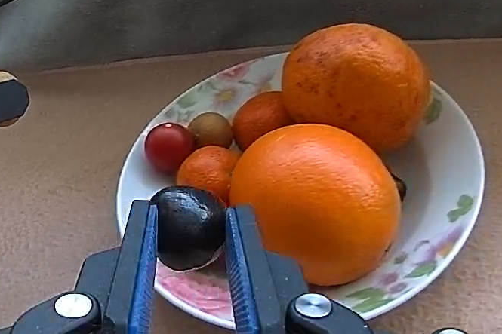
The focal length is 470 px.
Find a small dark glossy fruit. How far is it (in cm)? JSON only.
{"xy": [189, 228], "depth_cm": 11.8}
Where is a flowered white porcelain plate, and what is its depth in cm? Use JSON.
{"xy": [448, 257], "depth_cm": 14.9}
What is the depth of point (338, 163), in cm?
16.4
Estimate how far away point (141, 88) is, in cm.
34.3
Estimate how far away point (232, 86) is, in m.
0.283
